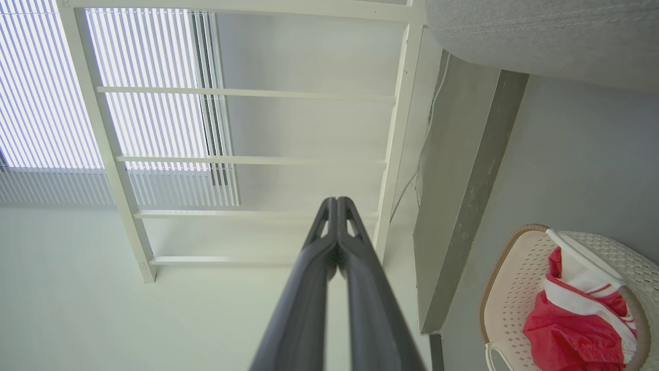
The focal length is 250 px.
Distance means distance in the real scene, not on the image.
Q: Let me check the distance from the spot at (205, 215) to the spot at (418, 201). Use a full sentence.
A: Going straight from the spot at (205, 215) to the spot at (418, 201) covers 77.9 cm.
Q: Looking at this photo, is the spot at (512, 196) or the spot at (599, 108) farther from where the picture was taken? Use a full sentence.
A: Measured from the camera, the farther of the spot at (512, 196) and the spot at (599, 108) is the spot at (512, 196).
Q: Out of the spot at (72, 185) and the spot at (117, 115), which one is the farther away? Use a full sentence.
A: Comparing the spot at (117, 115) and the spot at (72, 185), the more distant object is the spot at (72, 185).
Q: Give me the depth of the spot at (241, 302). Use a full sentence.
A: The spot at (241, 302) appears at a camera distance of 92.7 cm.
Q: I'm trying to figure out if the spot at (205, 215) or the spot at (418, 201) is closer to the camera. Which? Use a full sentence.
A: Looking at the spot at (205, 215) and the spot at (418, 201), the camera sits closer to the spot at (205, 215).
